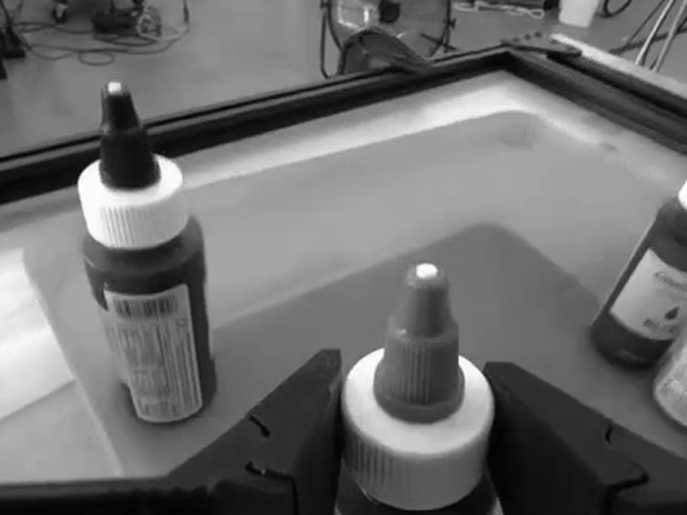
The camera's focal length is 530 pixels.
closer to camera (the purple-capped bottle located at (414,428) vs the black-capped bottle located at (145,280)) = The purple-capped bottle.
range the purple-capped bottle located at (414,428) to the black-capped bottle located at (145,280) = 10 cm.
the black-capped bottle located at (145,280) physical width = 3 cm.
